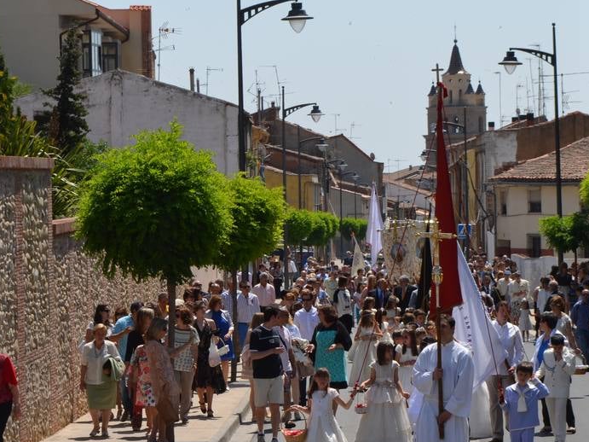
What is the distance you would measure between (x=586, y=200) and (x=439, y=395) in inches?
1102

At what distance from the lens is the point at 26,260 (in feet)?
68.4

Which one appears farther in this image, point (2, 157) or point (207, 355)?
point (207, 355)

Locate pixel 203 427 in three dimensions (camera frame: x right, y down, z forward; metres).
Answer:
(-1.23, 2.78, 22.81)

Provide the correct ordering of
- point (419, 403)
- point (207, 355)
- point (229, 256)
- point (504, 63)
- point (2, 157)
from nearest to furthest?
point (419, 403)
point (2, 157)
point (207, 355)
point (229, 256)
point (504, 63)

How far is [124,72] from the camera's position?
206 feet

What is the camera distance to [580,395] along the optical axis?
27.4 m

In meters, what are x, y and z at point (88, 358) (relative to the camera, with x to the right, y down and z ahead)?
(-2.56, 1.71, 21.00)

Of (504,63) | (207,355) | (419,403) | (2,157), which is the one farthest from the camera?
(504,63)

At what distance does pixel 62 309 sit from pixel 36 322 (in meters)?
1.86

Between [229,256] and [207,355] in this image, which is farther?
[229,256]

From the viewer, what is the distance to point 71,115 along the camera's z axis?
51.8 meters

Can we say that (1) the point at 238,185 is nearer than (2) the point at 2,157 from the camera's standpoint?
No

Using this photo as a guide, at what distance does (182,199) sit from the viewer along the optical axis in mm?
21812

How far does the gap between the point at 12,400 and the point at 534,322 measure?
1144 inches

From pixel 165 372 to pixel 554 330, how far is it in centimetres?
496

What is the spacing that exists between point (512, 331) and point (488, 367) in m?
4.65

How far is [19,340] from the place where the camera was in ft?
66.7

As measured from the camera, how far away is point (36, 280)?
21.4 meters

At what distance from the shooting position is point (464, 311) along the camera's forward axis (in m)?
16.2

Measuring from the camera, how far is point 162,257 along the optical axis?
862 inches

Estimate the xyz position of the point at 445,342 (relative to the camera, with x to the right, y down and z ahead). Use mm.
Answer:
(1381, 1112, 15400)

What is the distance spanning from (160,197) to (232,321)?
1108cm
